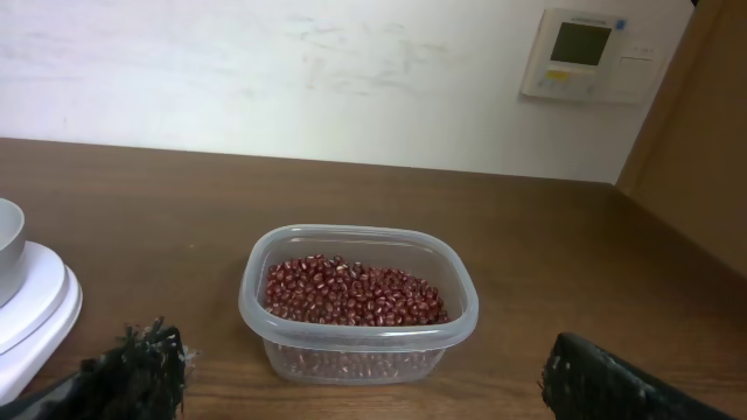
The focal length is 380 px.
Moving the bowl at (x=341, y=355) horizontally to reach the scale at (x=40, y=313): right or left?
Left
Is it true that advancing the gripper 10 inches would make its fingertips undershoot the scale at (x=40, y=313)? Write 1 for yes and 0 for no.
0
